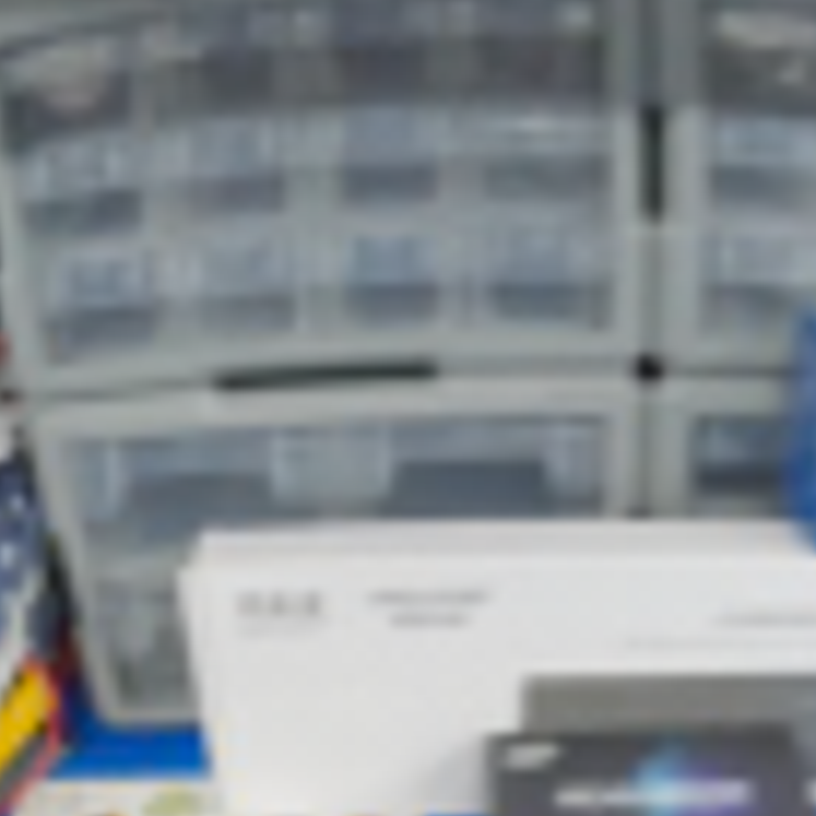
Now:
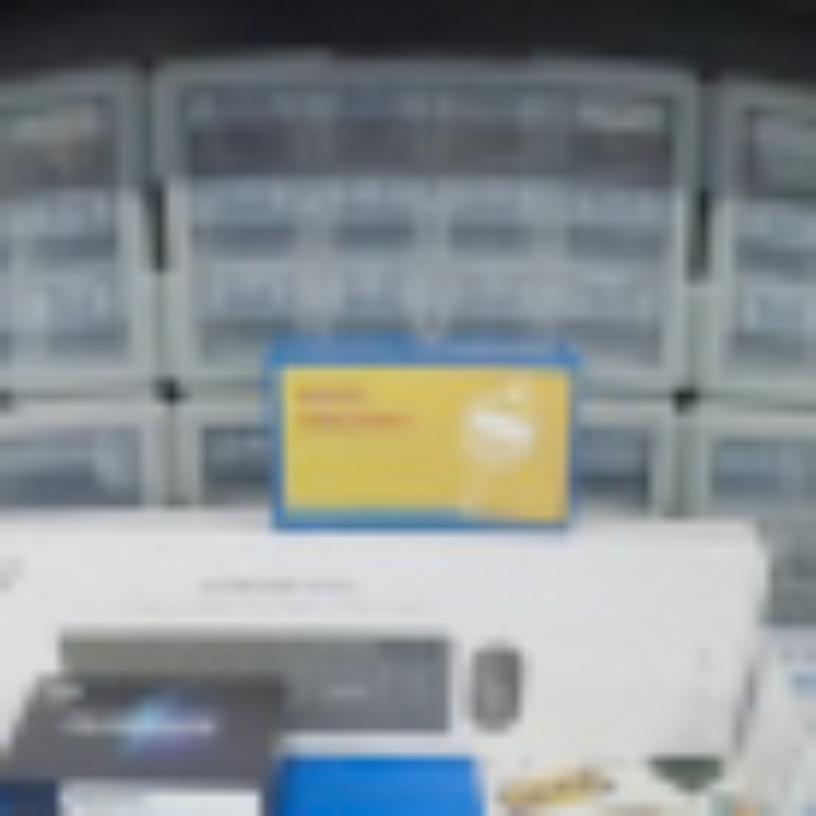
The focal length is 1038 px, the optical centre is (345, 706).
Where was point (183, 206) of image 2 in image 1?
[696, 138]
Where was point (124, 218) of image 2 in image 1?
[615, 145]
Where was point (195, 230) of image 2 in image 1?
[709, 170]
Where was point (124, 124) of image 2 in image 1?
[620, 24]
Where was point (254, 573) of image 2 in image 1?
[780, 604]
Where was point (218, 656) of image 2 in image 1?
[718, 702]
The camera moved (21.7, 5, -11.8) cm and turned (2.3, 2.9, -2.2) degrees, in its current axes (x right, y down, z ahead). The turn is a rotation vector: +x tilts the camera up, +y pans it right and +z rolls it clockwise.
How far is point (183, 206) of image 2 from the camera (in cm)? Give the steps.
Match in image 1: (696, 138)
Lens distortion: too large to triangulate
Depth by eye ≈ 49.9 cm
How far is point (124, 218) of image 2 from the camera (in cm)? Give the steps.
Match in image 1: (615, 145)
Lens distortion: too large to triangulate
Depth by eye ≈ 50.6 cm
